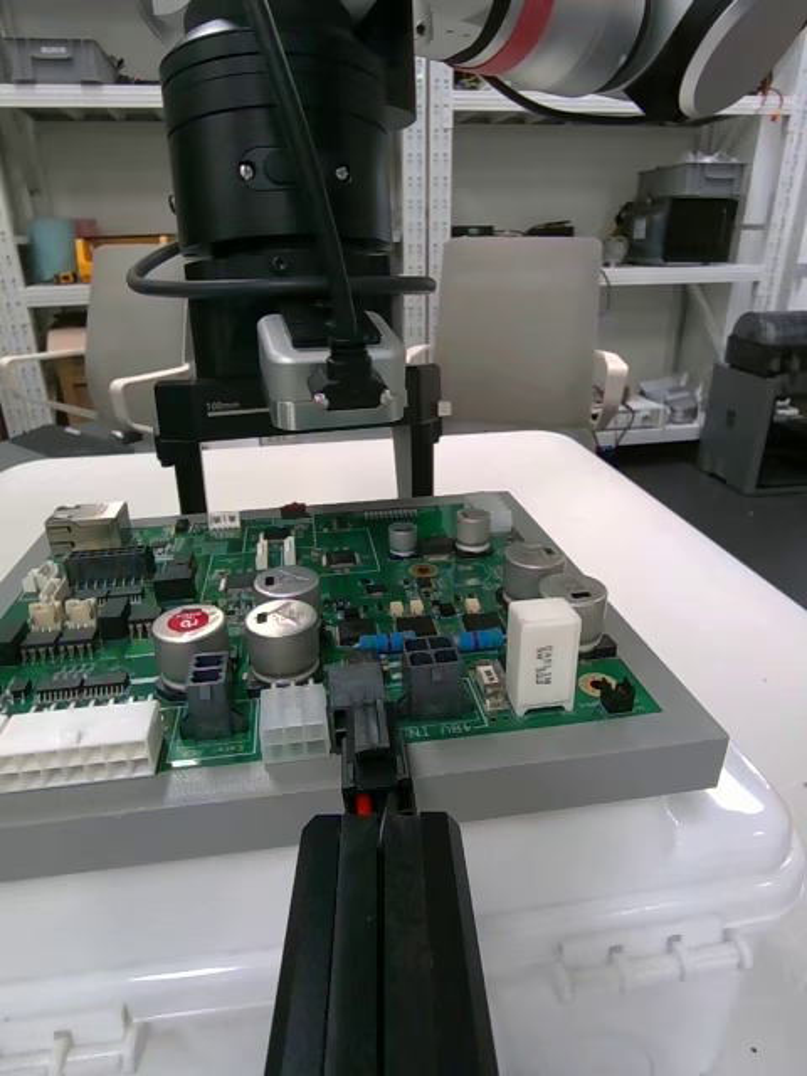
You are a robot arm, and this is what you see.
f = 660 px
Pushing the white connector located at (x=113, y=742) rightward: does that bring it nearer the image centre?
yes
If I crop a thin strip at a time from the right side, which of the white relay block located at (x=542, y=644) or the white connector stays in the picture longer?
the white connector
Suppose the robot wants the white relay block located at (x=542, y=644) dead centre in its view. Should it rotate the camera left or right?
right
